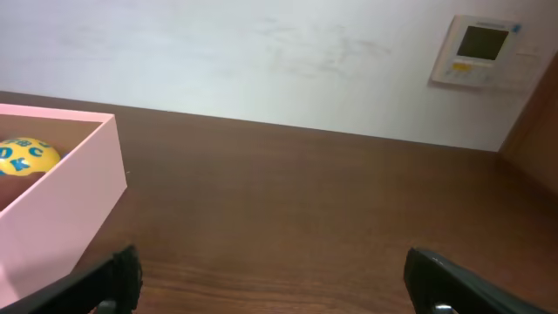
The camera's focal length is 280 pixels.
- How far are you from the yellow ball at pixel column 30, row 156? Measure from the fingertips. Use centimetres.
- 32.1 cm
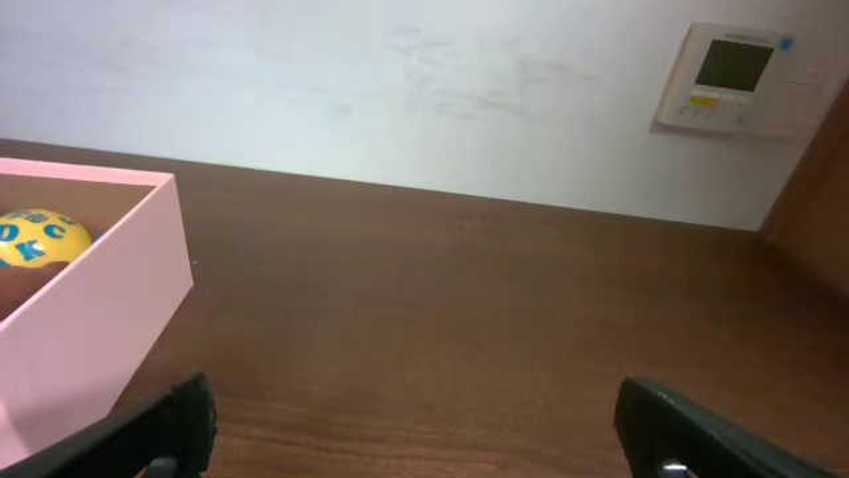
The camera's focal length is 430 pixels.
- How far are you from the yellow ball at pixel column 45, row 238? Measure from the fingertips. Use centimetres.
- 32.1 cm
